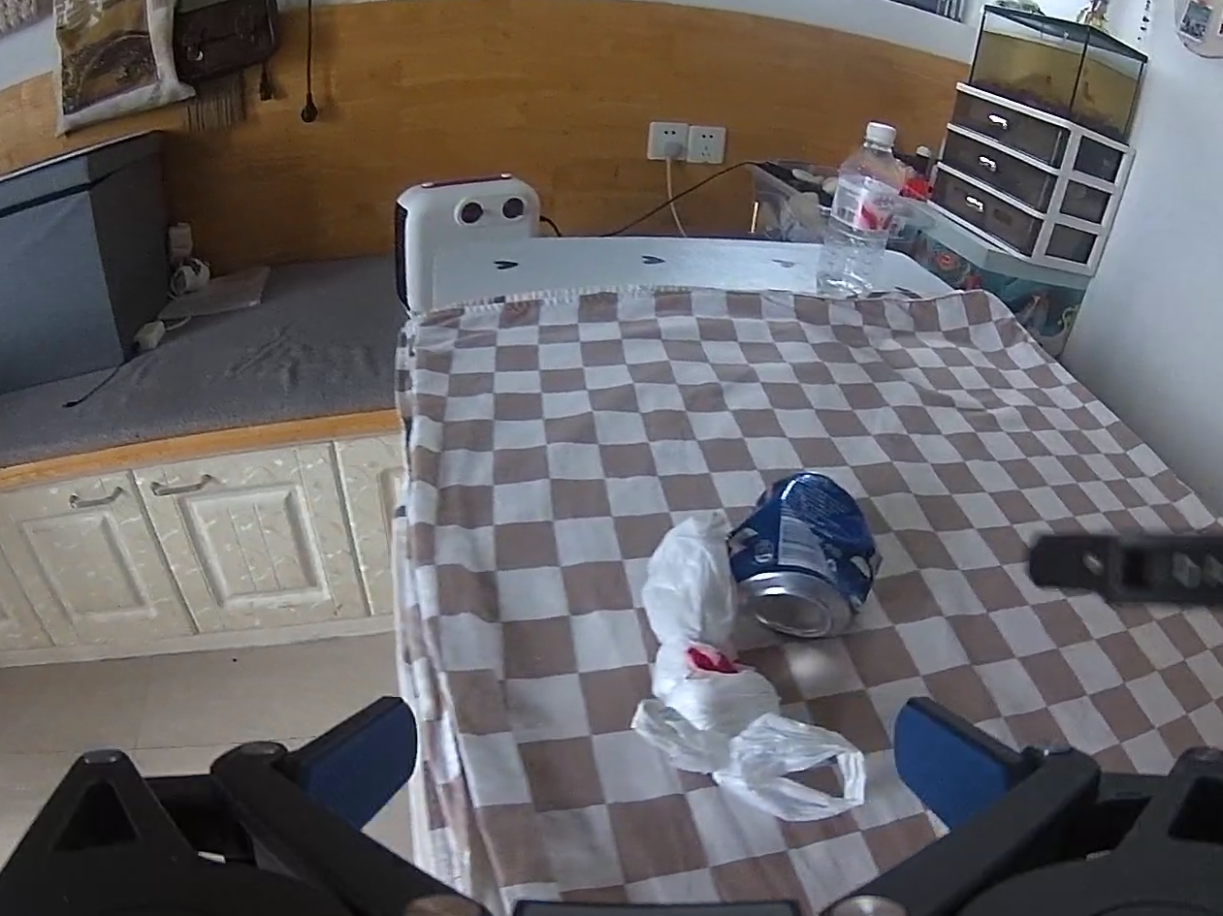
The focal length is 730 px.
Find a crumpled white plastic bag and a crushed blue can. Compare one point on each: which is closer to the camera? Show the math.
Crumpled white plastic bag: at (714, 672), depth: about 32.3 cm
Crushed blue can: at (803, 554), depth: about 36.7 cm
Comparison: 32.3 < 36.7
Closer to the camera: crumpled white plastic bag
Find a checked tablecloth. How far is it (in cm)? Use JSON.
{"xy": [851, 411], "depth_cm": 58.6}
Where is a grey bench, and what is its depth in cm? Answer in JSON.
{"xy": [172, 372], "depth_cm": 92.7}
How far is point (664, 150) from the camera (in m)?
1.34
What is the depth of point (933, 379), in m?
0.66
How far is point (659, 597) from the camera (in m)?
0.35
